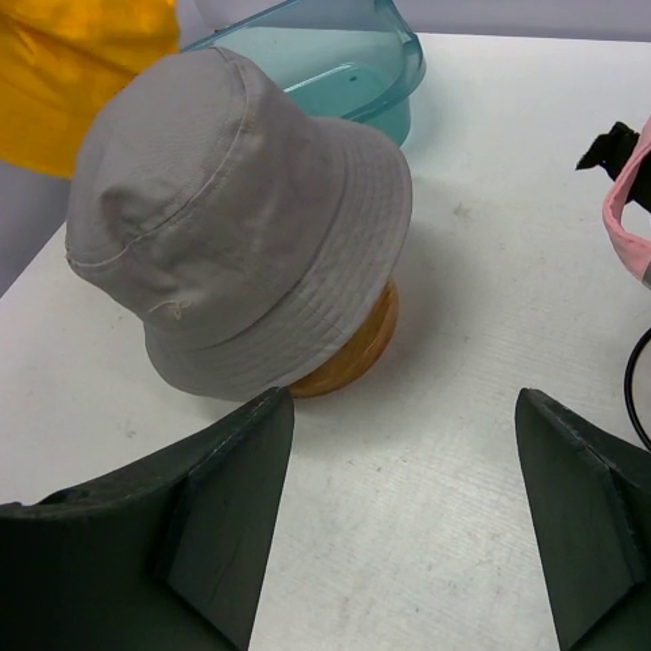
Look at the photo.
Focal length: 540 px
<question>In comparison to the translucent teal tub at x=345, y=57, how is the yellow-orange bucket hat at x=52, y=60 placed relative to the camera: closer or farther?</question>
<answer>Closer.</answer>
<question>in the photo, does the grey cap at x=242, y=220 have to go down or up to get to the yellow-orange bucket hat at x=52, y=60?</question>
<answer>Up.</answer>
<question>quick one: in the image, would the grey cap at x=242, y=220 go down or up to get to the translucent teal tub at x=345, y=57?</question>
<answer>Up.</answer>
<question>In the photo, does the yellow-orange bucket hat at x=52, y=60 lie right or left of the grey cap at x=242, y=220?</question>
<answer>Left.</answer>
<question>would the translucent teal tub at x=345, y=57 travel farther from the camera or closer to it on its way to the grey cap at x=242, y=220?</question>
<answer>Closer.</answer>
<question>The translucent teal tub at x=345, y=57 is the destination. Which way should the grey cap at x=242, y=220 be pushed: left or right?</question>
<answer>Right.</answer>
<question>In this gripper camera view, is the grey cap at x=242, y=220 narrow enough to fit between fingers that open to 4 inches?</question>
<answer>No.</answer>
